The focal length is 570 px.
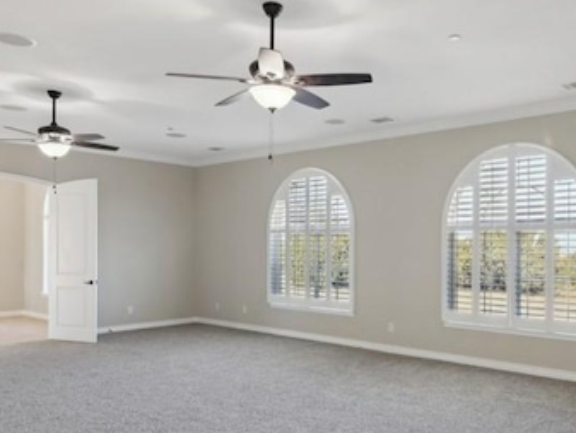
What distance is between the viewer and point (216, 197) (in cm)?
1039

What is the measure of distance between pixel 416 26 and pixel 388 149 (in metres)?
3.60

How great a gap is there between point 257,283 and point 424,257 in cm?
335

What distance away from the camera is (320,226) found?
8.52 m

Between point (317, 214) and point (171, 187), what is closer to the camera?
point (317, 214)

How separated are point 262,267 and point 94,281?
2445mm

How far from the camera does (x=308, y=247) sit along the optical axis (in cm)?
871

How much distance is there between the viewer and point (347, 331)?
26.2ft

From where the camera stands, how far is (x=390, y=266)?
7451 millimetres

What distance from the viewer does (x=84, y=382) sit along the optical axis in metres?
6.20

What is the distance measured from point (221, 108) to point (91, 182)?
3.15 meters

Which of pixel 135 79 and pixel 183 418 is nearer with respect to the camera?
pixel 183 418

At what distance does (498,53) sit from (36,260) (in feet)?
33.0

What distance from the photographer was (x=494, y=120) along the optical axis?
637cm

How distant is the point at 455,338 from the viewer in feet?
21.8

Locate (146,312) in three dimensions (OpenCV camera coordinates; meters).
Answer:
(-2.35, 1.65, 10.11)

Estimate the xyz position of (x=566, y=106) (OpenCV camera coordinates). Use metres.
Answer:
(2.92, -1.16, 5.71)

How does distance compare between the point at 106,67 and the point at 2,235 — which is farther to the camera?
the point at 2,235

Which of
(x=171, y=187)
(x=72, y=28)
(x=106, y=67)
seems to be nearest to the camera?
(x=72, y=28)

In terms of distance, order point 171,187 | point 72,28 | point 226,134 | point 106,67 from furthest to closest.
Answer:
point 171,187 → point 226,134 → point 106,67 → point 72,28

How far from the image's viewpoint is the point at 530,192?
6.05 metres

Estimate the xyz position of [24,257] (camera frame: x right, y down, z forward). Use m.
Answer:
(-5.08, 0.85, 12.17)

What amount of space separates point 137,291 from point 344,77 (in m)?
7.20
